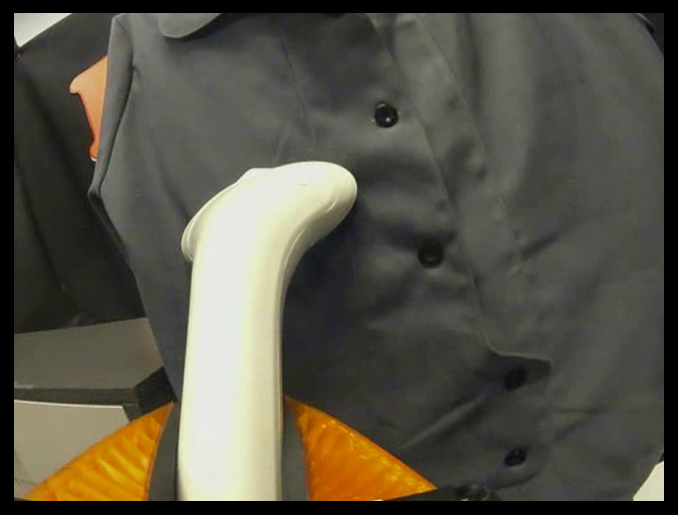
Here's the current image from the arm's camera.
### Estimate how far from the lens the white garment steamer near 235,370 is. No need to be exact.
0.12 m

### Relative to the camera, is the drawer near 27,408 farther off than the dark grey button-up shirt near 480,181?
yes

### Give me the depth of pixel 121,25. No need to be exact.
0.29 m

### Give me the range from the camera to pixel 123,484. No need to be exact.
0.08 m

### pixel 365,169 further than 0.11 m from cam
yes

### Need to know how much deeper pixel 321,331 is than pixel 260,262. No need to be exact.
0.12 m

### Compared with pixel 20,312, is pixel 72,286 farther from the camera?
yes

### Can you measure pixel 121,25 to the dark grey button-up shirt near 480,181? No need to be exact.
0.35 m

